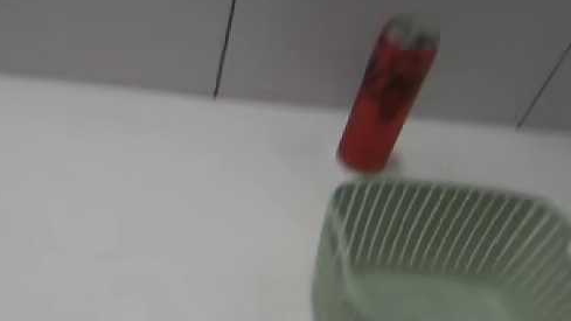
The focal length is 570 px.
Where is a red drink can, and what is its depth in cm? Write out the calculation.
Location: (384, 95)
Opposite edges: (352, 170), (416, 25)
Span in pixels = sqrt((416 - 352)^2 + (170 - 25)^2) = 158 px
True span: about 16.4 cm
Depth = focal length * true span / span in pixels = 570 * 16.4 / 158 = 59.2 cm
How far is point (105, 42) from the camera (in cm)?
69.0
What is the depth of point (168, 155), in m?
0.654
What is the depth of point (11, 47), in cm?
69.1
